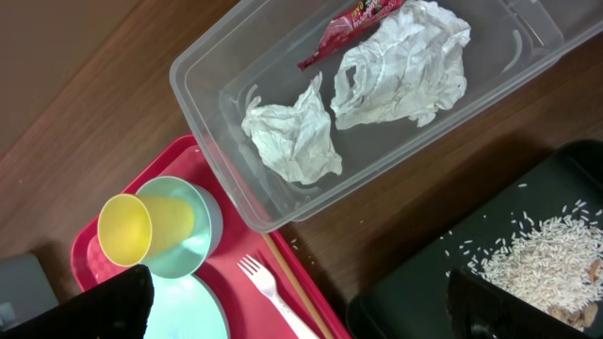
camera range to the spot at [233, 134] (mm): 368
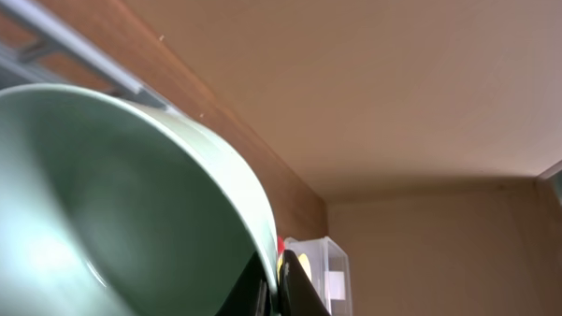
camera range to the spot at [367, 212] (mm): 1194
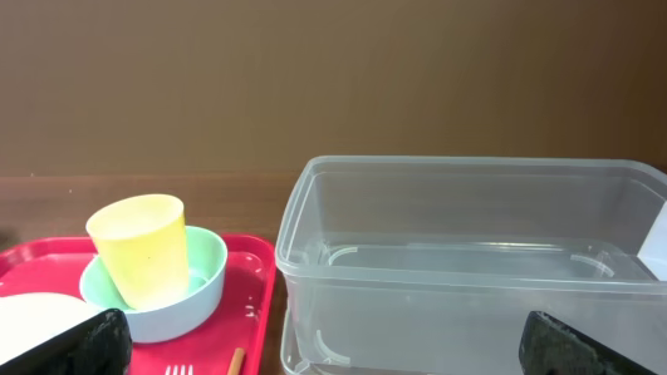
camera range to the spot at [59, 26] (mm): 539
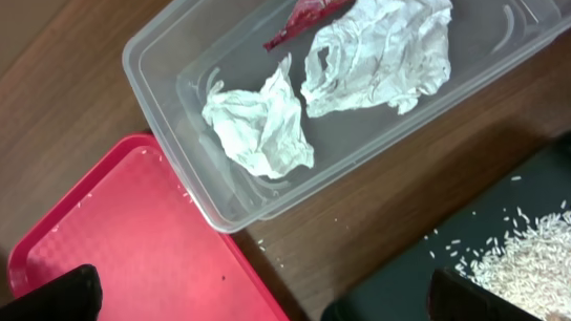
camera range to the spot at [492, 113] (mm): 306
